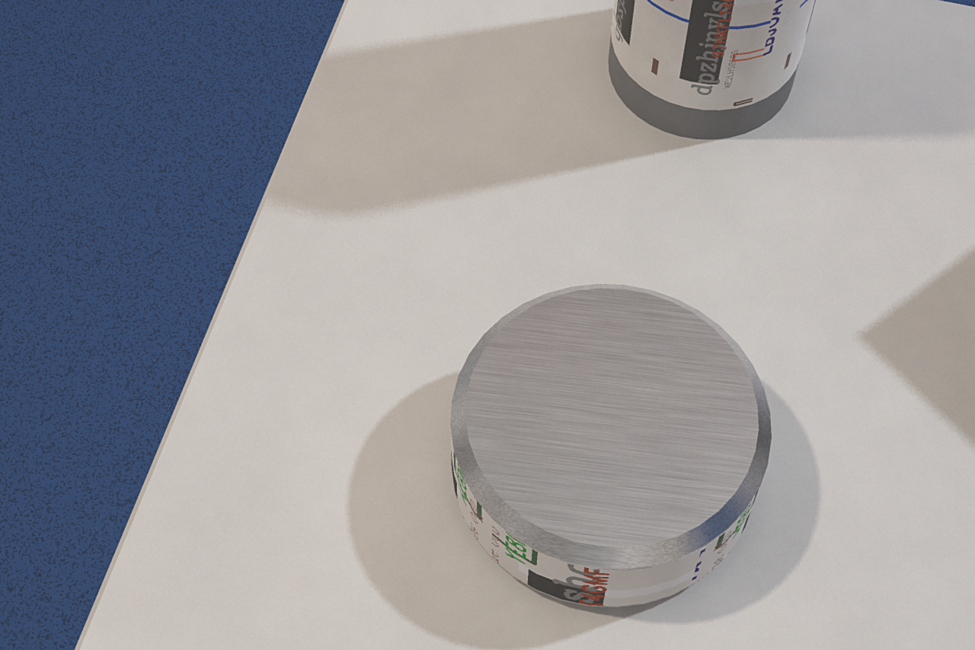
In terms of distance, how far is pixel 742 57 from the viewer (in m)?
0.462

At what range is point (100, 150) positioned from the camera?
1563 millimetres

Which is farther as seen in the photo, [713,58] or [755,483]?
[713,58]

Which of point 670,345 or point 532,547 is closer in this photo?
point 532,547

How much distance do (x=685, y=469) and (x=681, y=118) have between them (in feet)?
0.456

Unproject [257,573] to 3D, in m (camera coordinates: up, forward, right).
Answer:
(-0.068, 0.418, -0.062)

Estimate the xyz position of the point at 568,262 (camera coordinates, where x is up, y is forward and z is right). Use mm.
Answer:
(19, 471, 25)

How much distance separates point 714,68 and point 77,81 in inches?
49.63

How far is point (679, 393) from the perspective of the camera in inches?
16.04

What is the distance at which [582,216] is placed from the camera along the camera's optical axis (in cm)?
48.0

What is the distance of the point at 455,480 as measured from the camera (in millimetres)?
416

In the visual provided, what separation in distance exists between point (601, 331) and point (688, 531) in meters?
0.062

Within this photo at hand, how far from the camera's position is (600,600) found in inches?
15.95

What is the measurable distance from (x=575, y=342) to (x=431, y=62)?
0.459 feet

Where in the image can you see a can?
(608, 444)

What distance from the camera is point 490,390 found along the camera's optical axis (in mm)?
408

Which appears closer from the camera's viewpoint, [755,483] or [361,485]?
[755,483]

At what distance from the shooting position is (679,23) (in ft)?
1.489
